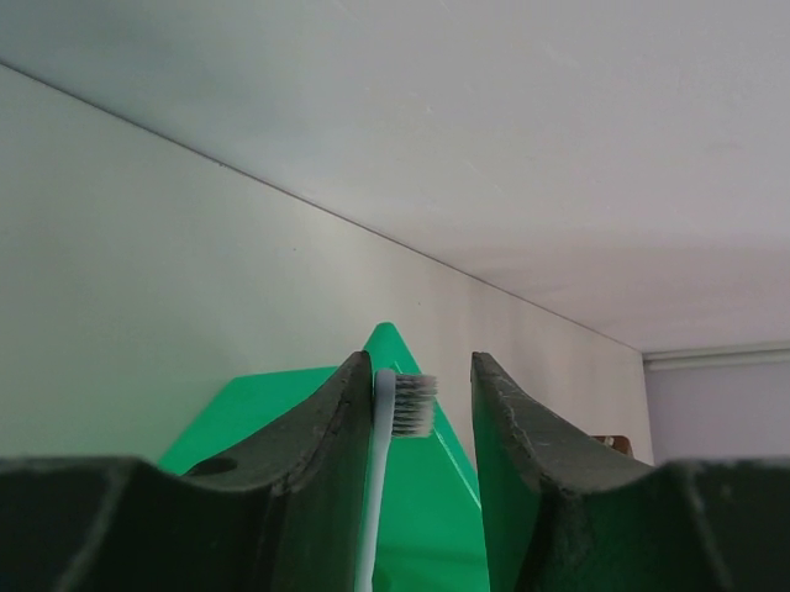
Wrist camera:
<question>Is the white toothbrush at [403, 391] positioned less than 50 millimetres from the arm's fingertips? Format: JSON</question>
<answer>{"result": true}</answer>
